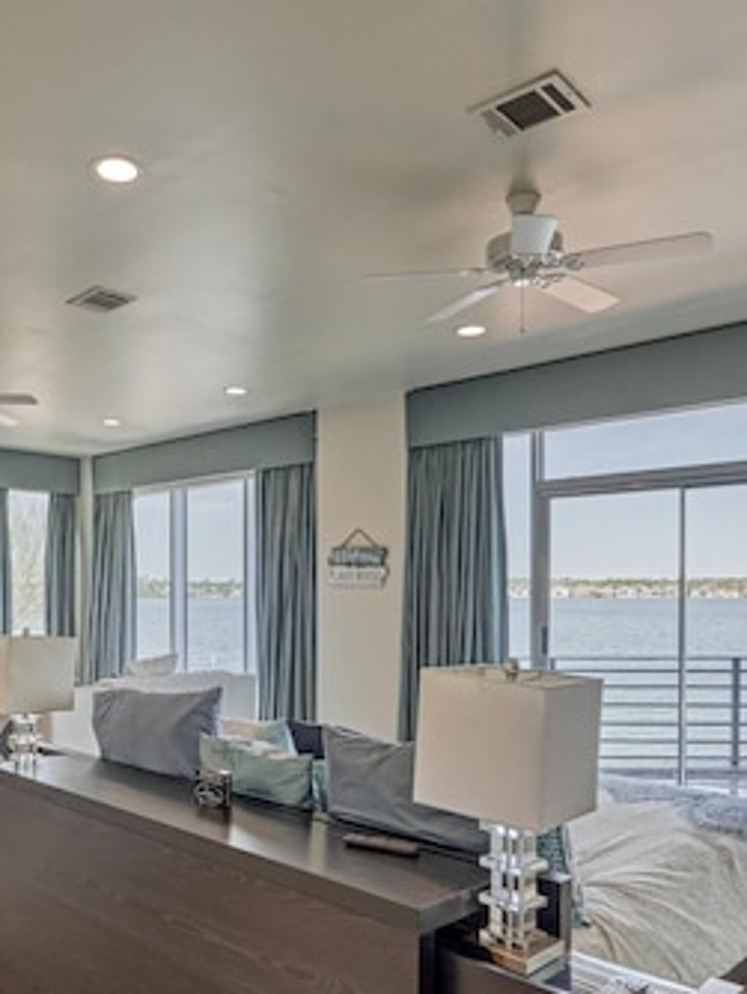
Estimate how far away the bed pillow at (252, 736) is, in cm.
352.2
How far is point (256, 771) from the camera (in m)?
2.525
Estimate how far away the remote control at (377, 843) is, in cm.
208.0
